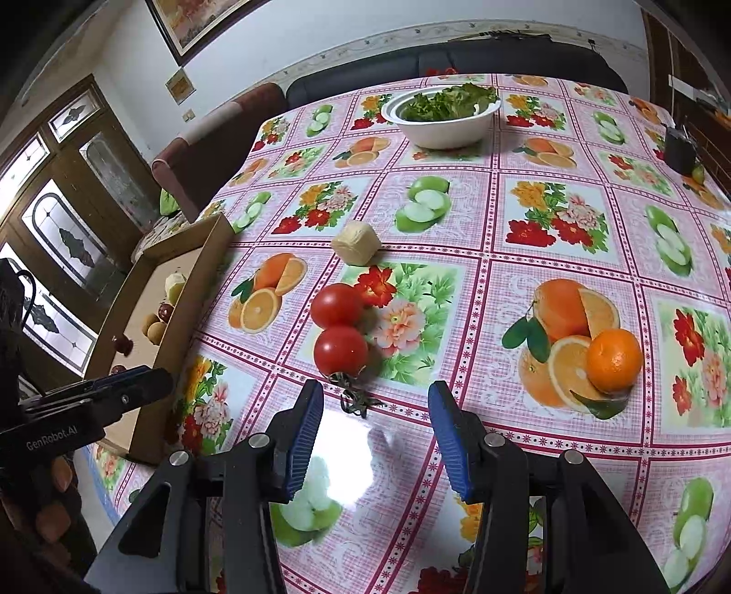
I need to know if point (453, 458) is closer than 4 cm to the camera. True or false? False.
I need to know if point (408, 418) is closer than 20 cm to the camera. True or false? True.
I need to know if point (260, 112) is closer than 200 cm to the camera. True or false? True.
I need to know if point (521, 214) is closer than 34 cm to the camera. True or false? True.
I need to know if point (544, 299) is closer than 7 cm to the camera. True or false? False.
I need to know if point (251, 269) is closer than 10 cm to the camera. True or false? False.
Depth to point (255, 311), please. 23.4 cm.
